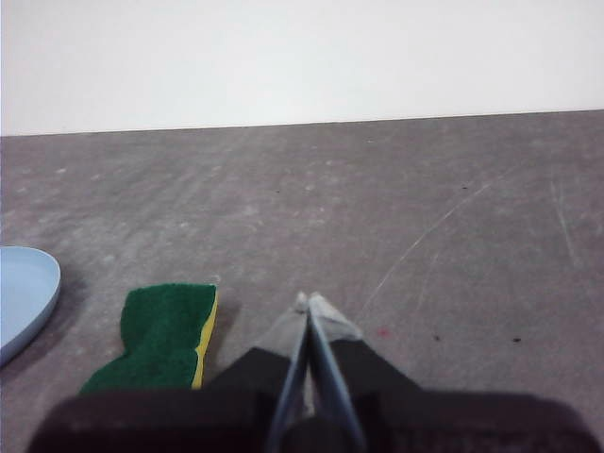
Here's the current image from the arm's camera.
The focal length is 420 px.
Question: Report the depth value at the point at (296, 142). I need it in cm. Return JSON.
Answer: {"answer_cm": 70.2}

Question: how far away is the plate at (24, 297) from the camera in this shot
I need it in cm. Return JSON.
Answer: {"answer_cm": 37.8}

Question: How far does the counter at (425, 209) sit from the sponge at (161, 334)? I need it in cm. Return JSON.
Answer: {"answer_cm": 30.3}

Question: Looking at this photo, what's the depth of the sponge at (161, 334)? I need it in cm. Return JSON.
Answer: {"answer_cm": 28.6}

Question: What is the direct line distance between the point at (296, 142) and the plate at (24, 297)? I need it in cm. Return JSON.
Answer: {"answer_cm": 44.7}

